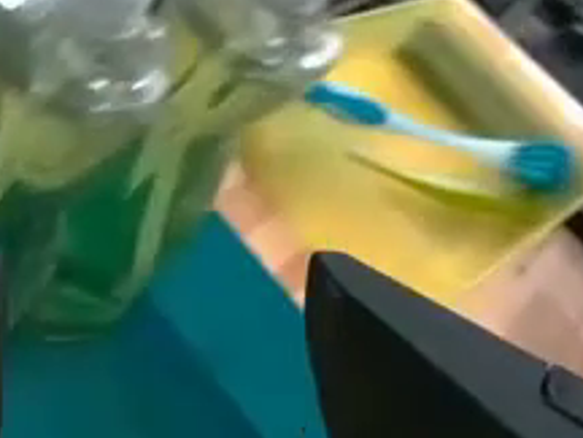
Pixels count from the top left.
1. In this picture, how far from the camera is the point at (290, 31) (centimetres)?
29.5
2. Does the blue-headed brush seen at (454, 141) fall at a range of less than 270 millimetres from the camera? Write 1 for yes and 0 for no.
0
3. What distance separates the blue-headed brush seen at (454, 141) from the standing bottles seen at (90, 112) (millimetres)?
443
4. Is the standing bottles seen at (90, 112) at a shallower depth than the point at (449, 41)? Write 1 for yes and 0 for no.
1
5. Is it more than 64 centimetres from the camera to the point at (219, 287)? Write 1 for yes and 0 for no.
0
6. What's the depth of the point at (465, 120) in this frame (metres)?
0.744
